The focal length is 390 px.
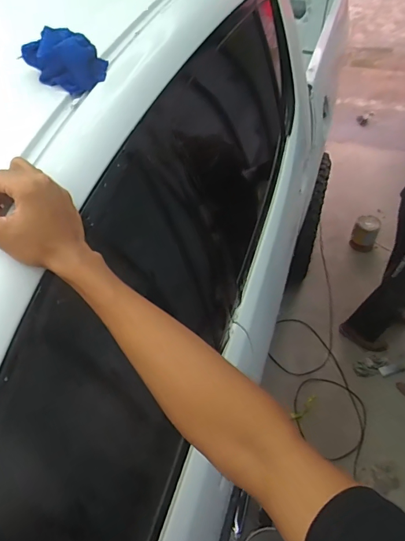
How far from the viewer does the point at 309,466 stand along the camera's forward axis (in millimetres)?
298

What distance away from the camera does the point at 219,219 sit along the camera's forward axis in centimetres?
181.0

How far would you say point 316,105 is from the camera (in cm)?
163.8

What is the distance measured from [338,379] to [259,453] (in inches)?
83.10

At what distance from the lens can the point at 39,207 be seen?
404mm

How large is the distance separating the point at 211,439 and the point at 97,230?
80.9 centimetres

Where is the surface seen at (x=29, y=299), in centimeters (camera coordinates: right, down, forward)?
(-18.7, 3.1, 42.4)

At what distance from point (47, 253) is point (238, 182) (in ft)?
4.540

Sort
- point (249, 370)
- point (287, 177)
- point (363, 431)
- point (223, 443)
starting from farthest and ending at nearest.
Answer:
point (363, 431) > point (287, 177) > point (249, 370) > point (223, 443)

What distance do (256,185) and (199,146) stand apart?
0.295 metres

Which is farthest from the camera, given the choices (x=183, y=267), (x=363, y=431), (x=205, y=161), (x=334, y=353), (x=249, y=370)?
(x=334, y=353)

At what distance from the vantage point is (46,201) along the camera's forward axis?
0.410 metres

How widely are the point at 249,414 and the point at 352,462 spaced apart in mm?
2037

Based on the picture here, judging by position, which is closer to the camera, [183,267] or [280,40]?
[183,267]

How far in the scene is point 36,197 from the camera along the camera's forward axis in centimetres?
40.0

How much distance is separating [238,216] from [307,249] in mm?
715

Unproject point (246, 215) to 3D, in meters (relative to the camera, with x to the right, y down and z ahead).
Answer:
(0.196, -0.247, 1.756)

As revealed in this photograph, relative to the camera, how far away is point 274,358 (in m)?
2.339

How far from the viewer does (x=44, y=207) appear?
0.408 metres

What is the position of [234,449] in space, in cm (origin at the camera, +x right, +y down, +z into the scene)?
(2.6, 14.8, 32.4)

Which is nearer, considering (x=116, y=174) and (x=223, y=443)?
(x=223, y=443)

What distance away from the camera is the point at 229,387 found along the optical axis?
13.55 inches

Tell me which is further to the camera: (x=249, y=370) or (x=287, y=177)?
(x=287, y=177)
